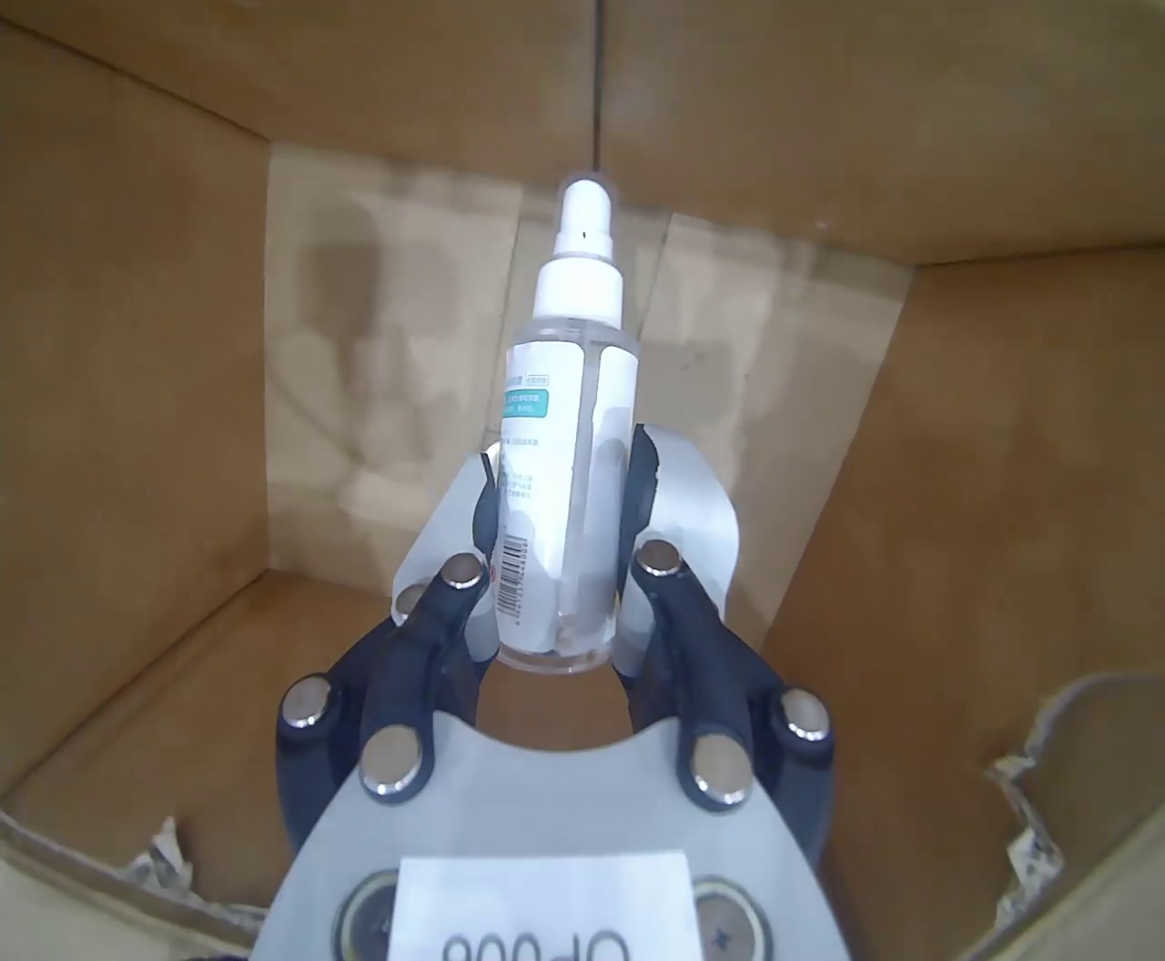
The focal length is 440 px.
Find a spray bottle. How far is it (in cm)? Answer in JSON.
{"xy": [572, 365], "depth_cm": 11.6}
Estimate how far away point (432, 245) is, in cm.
19.8
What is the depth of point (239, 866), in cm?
13.7
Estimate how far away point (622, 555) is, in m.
0.118
